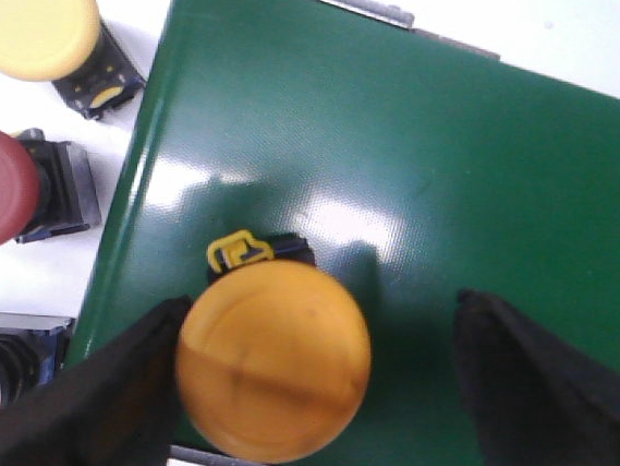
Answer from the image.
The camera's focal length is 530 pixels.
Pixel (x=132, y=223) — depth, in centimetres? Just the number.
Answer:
17.4
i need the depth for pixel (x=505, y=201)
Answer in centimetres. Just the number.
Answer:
18.3
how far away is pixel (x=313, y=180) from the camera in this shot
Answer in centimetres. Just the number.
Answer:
17.7
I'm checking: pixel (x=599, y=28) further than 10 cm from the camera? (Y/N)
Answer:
Y
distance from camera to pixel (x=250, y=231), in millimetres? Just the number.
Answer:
176
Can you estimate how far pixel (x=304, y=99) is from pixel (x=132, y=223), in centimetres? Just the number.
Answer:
6.9
